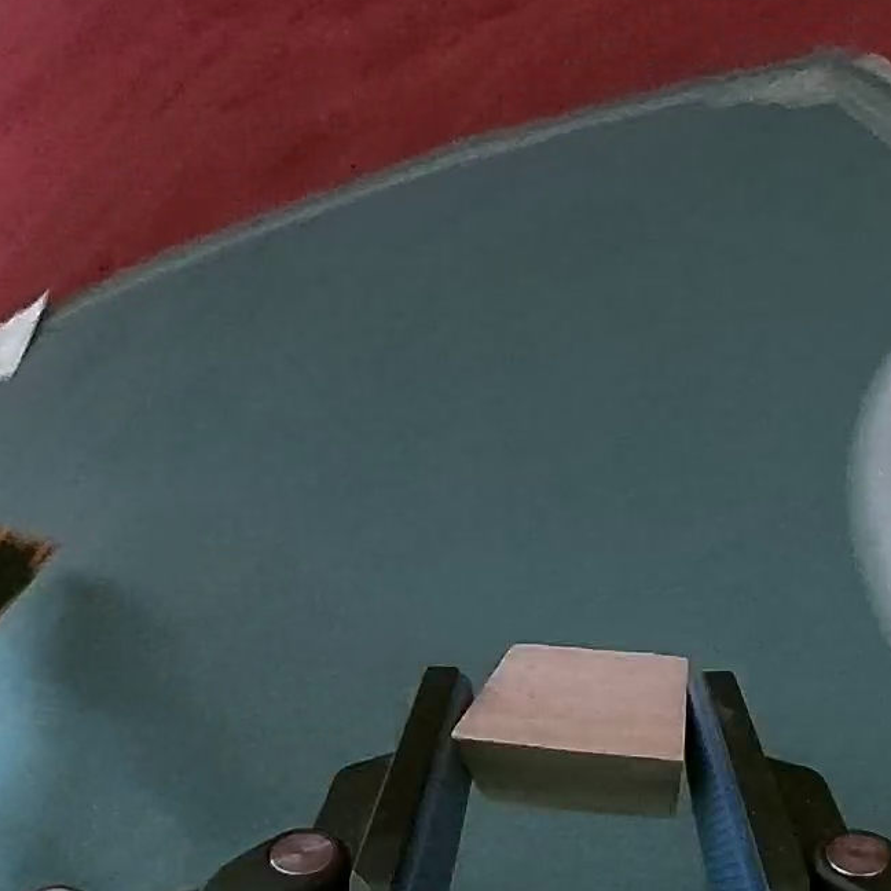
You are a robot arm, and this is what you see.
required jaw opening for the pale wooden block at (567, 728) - 3 cm.
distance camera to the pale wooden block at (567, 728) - 11 cm.
